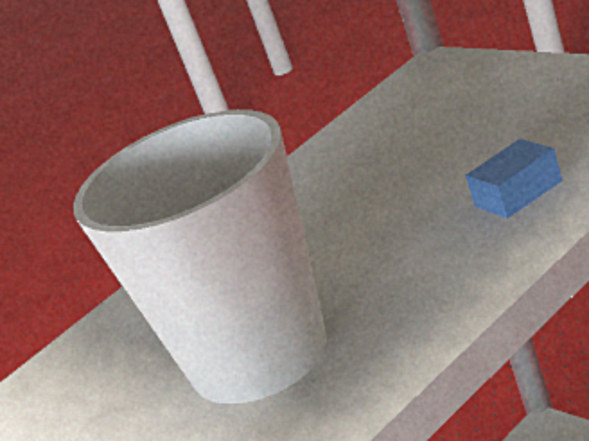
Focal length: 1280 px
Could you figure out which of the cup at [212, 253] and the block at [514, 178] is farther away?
The block.

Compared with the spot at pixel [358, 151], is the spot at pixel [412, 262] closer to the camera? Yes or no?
Yes.

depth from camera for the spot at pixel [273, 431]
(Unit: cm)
Roughly 39.6 cm.

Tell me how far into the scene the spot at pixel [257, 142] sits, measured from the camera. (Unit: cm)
Roughly 41.6 cm.

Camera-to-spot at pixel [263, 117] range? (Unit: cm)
Roughly 40.8 cm.

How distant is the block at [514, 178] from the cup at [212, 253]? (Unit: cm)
Roughly 12.8 cm.

